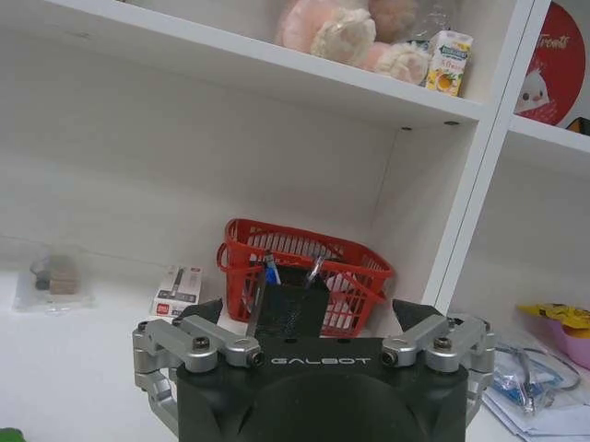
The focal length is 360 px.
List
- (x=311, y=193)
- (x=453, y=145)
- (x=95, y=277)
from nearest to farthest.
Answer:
(x=453, y=145), (x=95, y=277), (x=311, y=193)

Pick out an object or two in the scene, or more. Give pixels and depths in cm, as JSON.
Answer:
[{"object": "dark pen cup", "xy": [290, 311], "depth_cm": 36.0}]

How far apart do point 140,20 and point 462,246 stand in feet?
1.320

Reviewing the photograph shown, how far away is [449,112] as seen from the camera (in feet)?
1.225

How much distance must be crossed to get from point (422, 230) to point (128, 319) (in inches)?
14.52

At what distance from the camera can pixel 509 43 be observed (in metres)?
0.360

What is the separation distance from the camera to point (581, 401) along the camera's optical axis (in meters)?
0.446

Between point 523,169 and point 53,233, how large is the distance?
0.799 m

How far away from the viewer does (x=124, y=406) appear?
11.45 inches

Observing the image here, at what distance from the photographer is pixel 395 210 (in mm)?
535

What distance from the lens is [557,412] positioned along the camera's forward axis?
409mm

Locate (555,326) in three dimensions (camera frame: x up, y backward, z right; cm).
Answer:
(-18.0, -62.7, 47.1)

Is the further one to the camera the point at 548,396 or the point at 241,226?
the point at 241,226

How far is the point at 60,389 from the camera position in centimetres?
29.2

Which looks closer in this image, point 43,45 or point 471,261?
point 43,45

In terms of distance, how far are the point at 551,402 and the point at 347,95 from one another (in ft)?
1.424

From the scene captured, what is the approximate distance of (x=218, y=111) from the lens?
55.2 cm

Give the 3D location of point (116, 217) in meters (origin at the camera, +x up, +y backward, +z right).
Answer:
(0.011, -0.573, -0.274)
